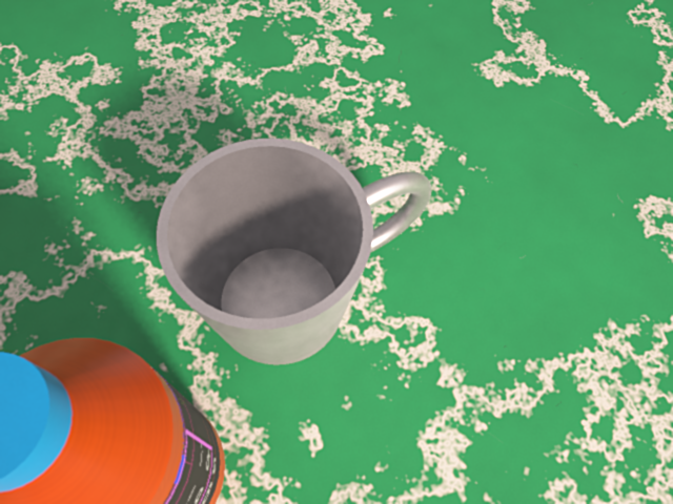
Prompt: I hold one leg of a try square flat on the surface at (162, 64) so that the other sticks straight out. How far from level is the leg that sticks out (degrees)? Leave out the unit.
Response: 90

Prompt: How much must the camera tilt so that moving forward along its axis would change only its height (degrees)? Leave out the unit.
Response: 25

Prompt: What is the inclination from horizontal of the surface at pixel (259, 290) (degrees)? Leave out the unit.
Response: 0

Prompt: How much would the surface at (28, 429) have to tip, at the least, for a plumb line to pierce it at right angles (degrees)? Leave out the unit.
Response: 0

